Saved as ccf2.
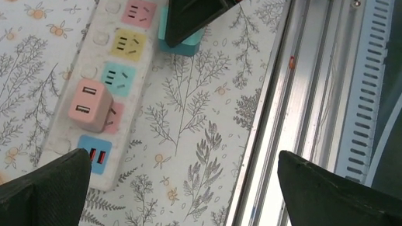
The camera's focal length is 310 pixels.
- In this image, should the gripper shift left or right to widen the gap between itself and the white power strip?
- Right.
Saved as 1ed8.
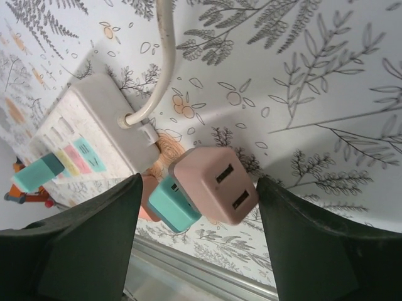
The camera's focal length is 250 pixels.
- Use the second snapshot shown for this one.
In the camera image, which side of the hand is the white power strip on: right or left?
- Left.
